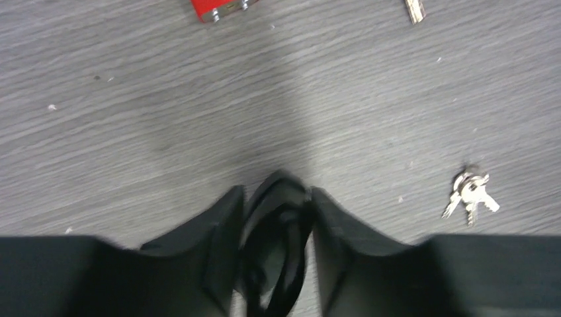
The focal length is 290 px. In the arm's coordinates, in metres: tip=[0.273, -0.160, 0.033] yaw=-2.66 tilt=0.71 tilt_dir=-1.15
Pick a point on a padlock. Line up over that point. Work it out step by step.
Padlock: at (211, 16)
Where the gripper would land: (274, 194)
Error right in the image ≈ -0.031 m
Error up in the image ≈ 0.091 m
Image right, in the arm's axes = (cos(yaw), sin(yaw)) = (cos(-2.66), sin(-2.66)) = (-0.886, -0.463)
Image up, in the arm's axes = (-sin(yaw), cos(yaw)) = (0.463, -0.886)
Move = error right × image right + error up × image up = -0.031 × (-0.886, -0.463) + 0.091 × (0.463, -0.886) = (0.070, -0.066) m
Target = tip + move = (0.273, -0.160) + (0.070, -0.066) = (0.343, -0.226) m
Distance to move = √(0.070² + (-0.066)²) = 0.096 m
Lined up before the move (within 0.02 m)? 0.096 ≥ 0.02, so no
